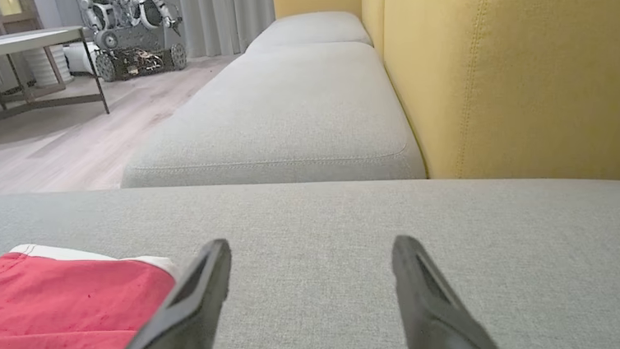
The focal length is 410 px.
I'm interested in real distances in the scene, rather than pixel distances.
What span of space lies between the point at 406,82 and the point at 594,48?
463mm

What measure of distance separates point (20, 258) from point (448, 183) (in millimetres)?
454

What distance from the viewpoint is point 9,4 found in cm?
278.9

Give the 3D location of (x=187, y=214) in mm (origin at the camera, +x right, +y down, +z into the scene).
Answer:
(-142, 47, 467)

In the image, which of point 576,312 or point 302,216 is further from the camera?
point 302,216

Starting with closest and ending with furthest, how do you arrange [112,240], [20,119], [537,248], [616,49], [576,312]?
[576,312] → [537,248] → [112,240] → [616,49] → [20,119]

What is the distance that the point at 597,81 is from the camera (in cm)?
55.3

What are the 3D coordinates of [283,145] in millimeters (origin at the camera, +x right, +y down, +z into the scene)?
(-48, -50, 728)

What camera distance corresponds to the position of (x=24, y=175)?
164.6 centimetres

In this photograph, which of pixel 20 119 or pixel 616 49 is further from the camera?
pixel 20 119

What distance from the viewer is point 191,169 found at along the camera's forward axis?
2.359ft

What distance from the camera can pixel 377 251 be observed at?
0.365 m

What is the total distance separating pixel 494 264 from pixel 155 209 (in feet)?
1.247

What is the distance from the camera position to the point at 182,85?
288.0cm

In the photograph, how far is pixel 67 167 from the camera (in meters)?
1.677

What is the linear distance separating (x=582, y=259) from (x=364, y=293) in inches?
7.66

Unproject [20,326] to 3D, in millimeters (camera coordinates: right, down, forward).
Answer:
(-195, 102, 258)

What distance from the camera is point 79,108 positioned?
255.6cm

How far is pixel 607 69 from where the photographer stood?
54.6 cm

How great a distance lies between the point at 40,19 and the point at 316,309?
12.090ft

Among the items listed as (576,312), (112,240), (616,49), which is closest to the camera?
(576,312)

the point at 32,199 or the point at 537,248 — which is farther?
the point at 32,199

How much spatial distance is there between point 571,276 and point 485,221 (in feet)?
0.314
